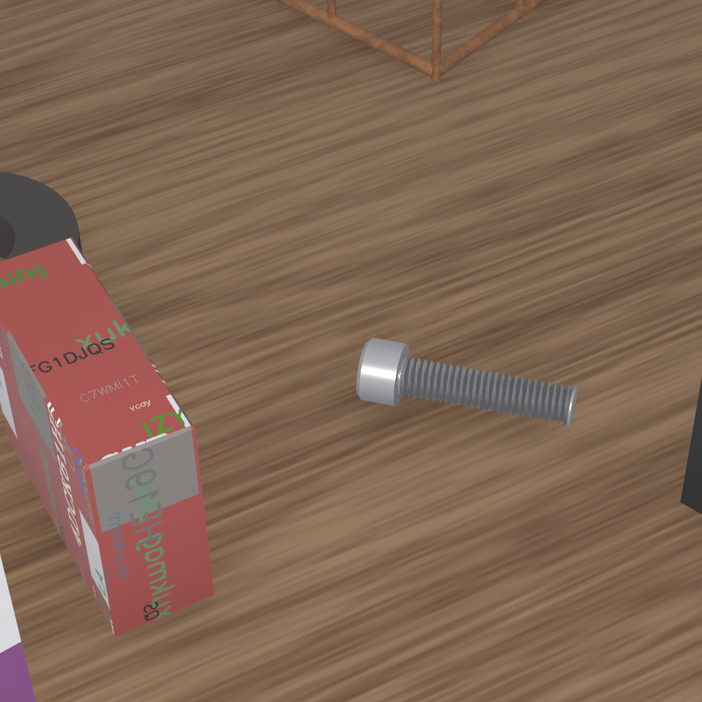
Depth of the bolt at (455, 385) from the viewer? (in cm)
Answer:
51.9 cm
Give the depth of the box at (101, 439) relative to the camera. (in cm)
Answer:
43.2 cm
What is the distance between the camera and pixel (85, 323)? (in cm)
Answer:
46.1 cm
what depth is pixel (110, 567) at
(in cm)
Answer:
45.3 cm
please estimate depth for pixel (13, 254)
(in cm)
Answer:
55.3 cm
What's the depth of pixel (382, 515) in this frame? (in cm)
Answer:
50.1 cm
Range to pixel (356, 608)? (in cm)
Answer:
47.8 cm
